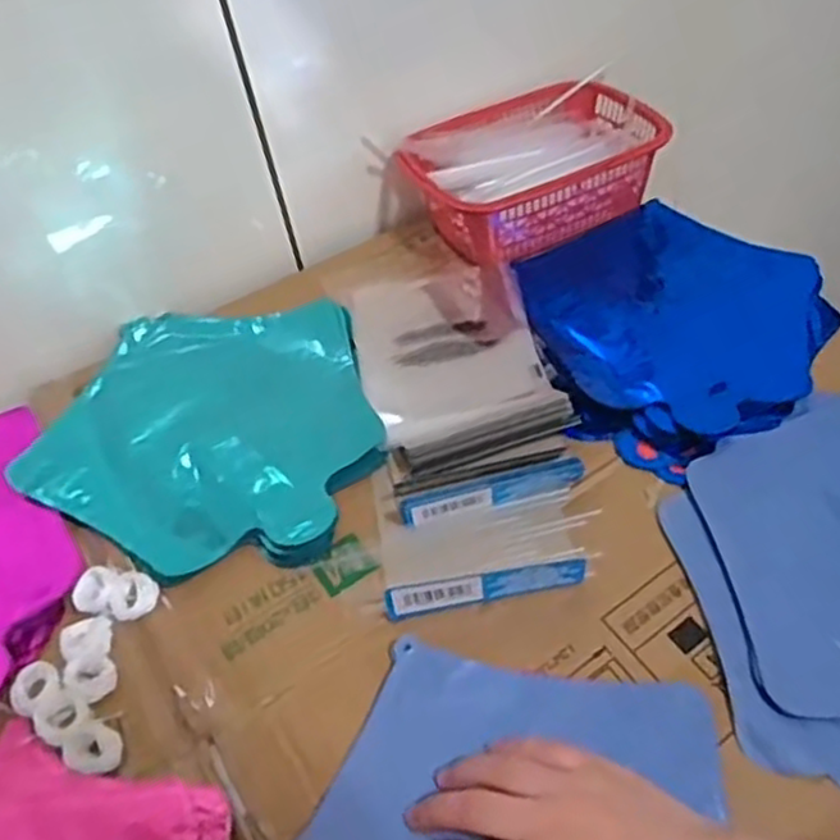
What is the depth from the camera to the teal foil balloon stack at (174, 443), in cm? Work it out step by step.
Edges: (8, 467), (378, 464)
Actual size parallel to the image plane ≈ 25.1 cm
Size in the image = √((378 − 8)² + (467 − 464)²) = 370 px
Focal length ≈ 850 px
Depth = focal length × actual size / size in the image = 850 × 25.1 / 370 = 57.7 cm
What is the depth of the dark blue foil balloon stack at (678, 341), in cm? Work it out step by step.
Edges: (556, 386), (816, 263)
Actual size parallel to the image plane ≈ 21.5 cm
Size in the image = √((816 − 556)² + (386 − 263)²) = 288 px
Depth = focal length × actual size / size in the image = 850 × 21.5 / 288 = 63.5 cm
